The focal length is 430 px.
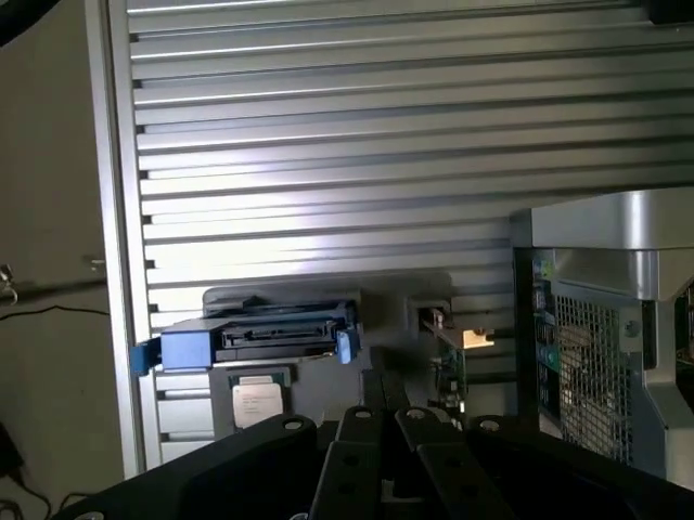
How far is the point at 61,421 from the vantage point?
1329 mm

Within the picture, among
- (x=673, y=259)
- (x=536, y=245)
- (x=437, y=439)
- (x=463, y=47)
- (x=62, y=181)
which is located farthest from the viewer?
(x=62, y=181)

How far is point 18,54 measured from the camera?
1287 millimetres

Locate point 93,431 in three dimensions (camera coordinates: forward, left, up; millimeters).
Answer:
(1320, 791, -523)

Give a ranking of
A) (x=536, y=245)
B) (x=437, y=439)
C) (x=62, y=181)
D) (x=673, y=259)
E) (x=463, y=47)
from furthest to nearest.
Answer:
(x=62, y=181) → (x=463, y=47) → (x=536, y=245) → (x=673, y=259) → (x=437, y=439)

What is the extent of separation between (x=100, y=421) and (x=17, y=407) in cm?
27.8

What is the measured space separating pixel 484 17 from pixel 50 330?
147.3 centimetres

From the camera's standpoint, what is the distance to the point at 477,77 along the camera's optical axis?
14.55 inches

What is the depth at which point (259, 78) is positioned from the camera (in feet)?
1.230

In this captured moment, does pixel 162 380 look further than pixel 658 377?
Yes

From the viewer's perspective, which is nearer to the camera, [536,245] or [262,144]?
[536,245]

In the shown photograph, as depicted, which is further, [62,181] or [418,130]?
[62,181]

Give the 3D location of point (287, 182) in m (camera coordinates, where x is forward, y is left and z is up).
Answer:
(0.378, 0.052, 0.073)

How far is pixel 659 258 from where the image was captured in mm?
209

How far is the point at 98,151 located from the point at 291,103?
0.179 metres

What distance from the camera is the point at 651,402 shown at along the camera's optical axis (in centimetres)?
21.8

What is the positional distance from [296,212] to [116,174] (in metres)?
0.169

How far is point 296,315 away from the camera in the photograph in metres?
0.267

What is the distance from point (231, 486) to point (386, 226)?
304 millimetres

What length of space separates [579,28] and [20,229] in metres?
1.542

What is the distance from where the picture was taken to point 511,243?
0.364 meters

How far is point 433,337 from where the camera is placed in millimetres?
370

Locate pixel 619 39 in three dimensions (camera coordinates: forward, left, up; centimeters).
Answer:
(36.6, -23.7, 19.5)
